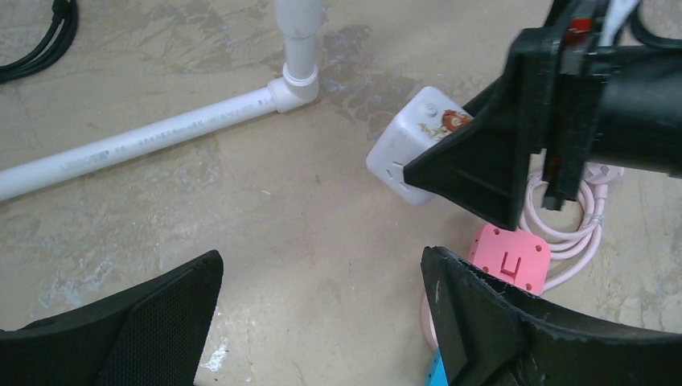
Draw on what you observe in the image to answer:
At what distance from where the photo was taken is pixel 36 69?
0.359 m

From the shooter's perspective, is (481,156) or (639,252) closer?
(481,156)

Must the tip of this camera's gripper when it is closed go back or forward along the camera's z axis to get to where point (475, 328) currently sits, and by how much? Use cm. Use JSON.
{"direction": "back", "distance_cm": 4.6}

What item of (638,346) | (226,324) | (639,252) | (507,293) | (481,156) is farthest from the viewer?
(639,252)

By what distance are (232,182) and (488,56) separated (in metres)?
0.324

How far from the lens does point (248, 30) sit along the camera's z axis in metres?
0.390

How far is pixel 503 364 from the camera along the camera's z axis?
0.281 ft

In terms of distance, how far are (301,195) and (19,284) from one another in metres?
0.267

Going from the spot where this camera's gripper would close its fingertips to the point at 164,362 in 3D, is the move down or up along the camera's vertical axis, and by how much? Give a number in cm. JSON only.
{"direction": "down", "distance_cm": 2.3}

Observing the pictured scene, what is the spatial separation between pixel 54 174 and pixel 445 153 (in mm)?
345

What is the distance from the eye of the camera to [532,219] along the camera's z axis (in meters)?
0.349

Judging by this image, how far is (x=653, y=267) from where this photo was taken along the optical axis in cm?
35.5

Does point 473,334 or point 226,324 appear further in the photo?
point 226,324

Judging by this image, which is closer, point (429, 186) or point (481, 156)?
point (481, 156)

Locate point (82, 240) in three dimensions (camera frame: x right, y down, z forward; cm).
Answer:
(-25.1, 4.2, 32.4)

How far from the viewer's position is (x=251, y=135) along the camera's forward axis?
1.181 feet

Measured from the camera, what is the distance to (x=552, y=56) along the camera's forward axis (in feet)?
0.421

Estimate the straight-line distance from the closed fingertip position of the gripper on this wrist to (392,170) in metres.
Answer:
0.113

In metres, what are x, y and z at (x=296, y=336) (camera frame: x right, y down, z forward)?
(-0.046, 0.129, 0.317)

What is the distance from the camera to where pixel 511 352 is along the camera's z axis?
0.266 ft

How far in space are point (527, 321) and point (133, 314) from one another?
9.1cm

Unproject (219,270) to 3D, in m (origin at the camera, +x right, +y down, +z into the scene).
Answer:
(-0.053, 0.031, 0.142)

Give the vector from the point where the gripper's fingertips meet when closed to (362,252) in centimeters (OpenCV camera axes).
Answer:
(2.4, 3.1, 19.1)

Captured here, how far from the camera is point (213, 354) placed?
30.9 centimetres

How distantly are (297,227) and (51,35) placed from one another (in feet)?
1.091

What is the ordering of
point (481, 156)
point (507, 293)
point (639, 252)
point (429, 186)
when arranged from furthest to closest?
point (639, 252) > point (429, 186) > point (481, 156) > point (507, 293)

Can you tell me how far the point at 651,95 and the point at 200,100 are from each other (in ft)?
1.199
